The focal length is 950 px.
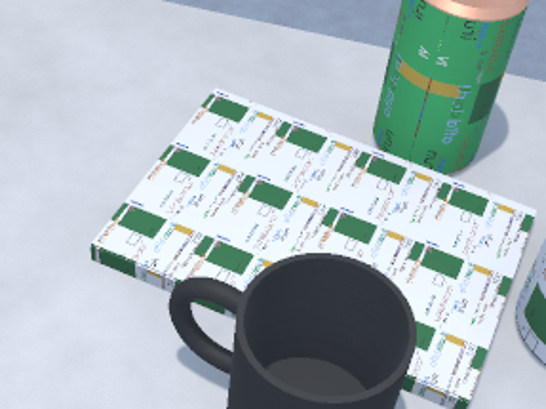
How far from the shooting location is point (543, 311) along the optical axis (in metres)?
0.462

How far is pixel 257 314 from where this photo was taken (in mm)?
420

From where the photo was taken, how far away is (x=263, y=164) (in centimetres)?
54.3

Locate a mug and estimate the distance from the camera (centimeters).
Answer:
[311,349], 46.2 centimeters

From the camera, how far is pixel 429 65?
506 millimetres

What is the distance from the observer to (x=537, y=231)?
1.785ft

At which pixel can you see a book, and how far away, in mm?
(324, 198), 529 mm

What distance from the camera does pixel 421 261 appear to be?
1.656ft
